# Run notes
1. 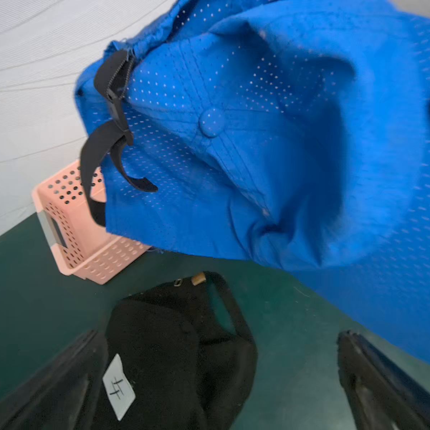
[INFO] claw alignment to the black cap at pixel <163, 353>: left: 6.3 centimeters, down: 17.0 centimeters
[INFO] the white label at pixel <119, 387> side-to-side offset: left: 11.3 centimeters
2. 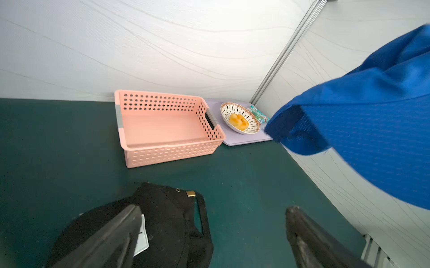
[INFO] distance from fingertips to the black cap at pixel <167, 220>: 20.9 centimeters
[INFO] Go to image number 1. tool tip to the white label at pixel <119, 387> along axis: 9.3 centimeters
